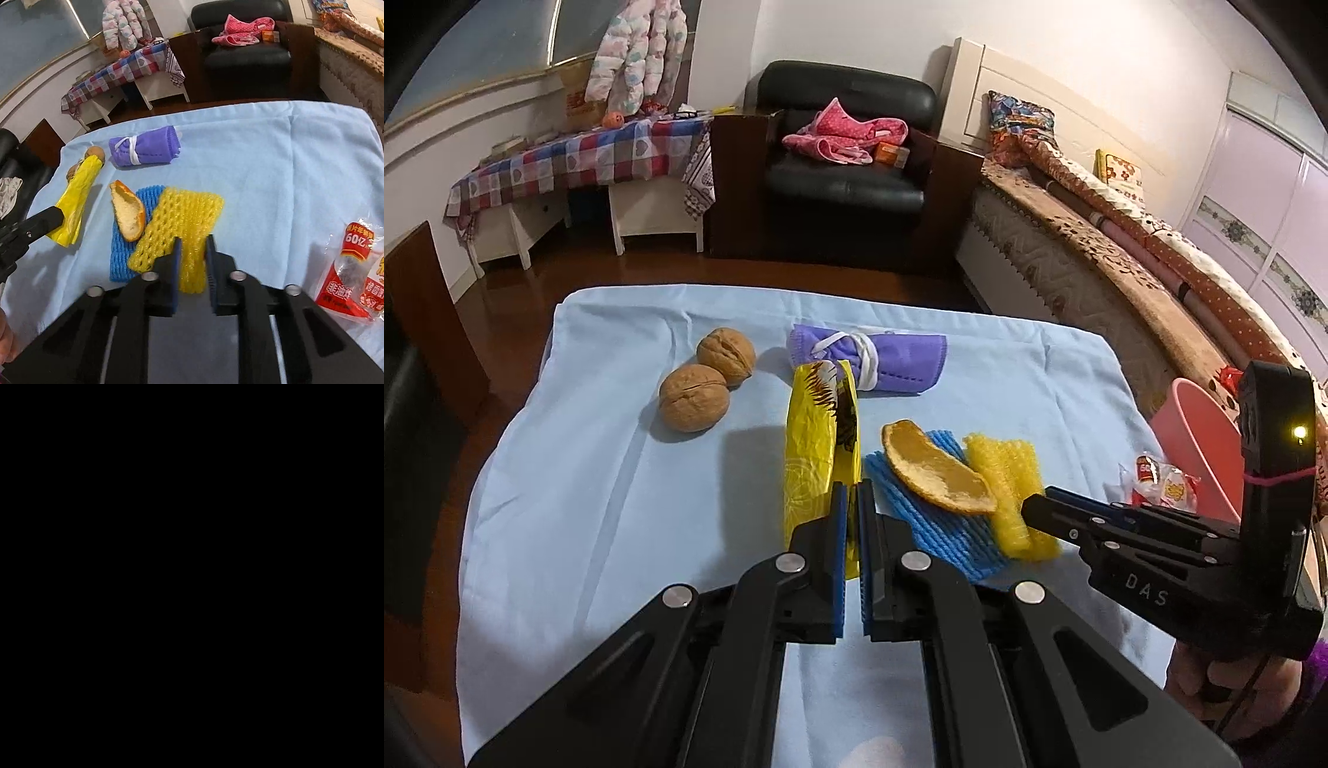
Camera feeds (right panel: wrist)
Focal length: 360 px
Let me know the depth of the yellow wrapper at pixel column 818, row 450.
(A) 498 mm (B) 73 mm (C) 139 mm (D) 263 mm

C

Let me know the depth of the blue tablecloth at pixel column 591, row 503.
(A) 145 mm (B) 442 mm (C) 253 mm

A

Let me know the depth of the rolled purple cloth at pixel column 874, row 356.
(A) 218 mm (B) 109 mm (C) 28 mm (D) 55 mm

A

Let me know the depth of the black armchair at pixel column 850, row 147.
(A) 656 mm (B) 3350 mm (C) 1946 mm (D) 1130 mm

D

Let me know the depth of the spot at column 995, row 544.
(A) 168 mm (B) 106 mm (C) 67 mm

A

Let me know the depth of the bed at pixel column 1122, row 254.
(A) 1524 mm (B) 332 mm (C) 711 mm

C

